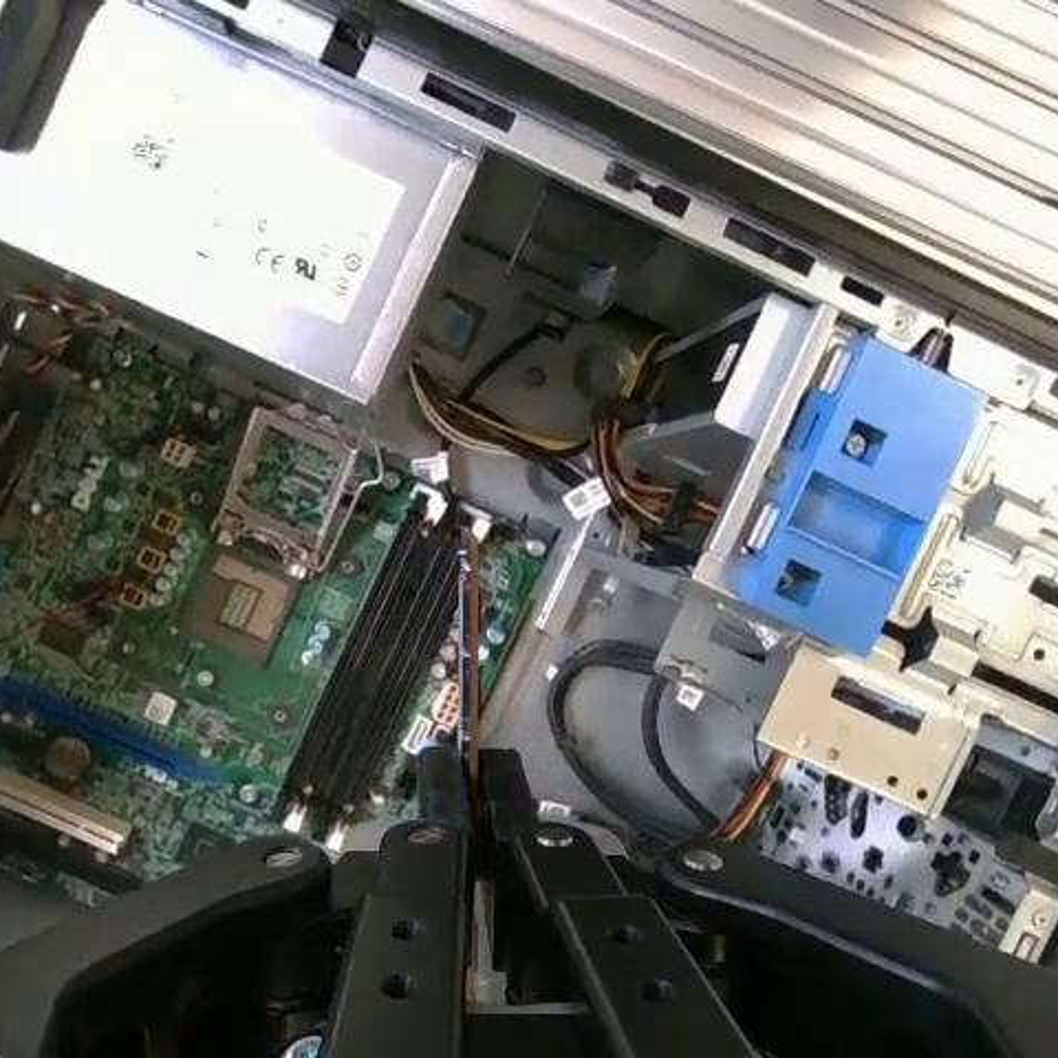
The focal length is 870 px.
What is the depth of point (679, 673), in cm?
35.3
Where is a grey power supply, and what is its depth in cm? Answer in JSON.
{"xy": [210, 199], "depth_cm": 24.5}
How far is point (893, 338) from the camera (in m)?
0.24
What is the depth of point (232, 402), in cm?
38.8
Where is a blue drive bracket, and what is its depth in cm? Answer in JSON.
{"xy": [862, 499], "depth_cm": 24.5}
